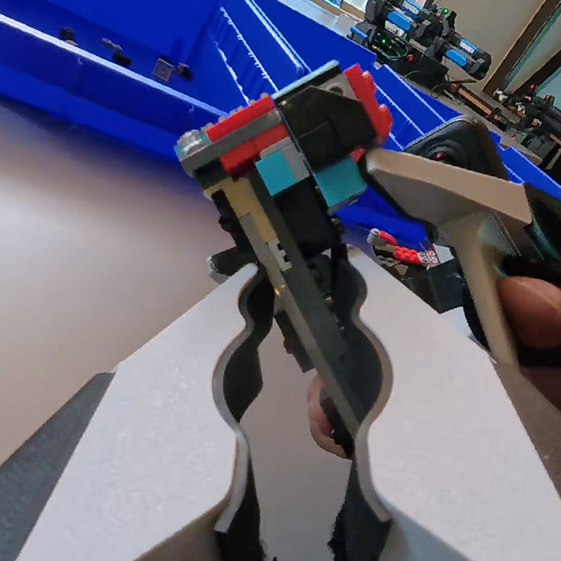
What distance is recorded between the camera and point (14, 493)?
0.072 metres

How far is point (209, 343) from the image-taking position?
101 millimetres

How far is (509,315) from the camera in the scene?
0.517ft

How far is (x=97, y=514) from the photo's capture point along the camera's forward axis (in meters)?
0.069

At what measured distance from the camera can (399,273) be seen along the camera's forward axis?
451 millimetres

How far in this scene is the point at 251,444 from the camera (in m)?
0.244

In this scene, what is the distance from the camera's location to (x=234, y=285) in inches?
4.67
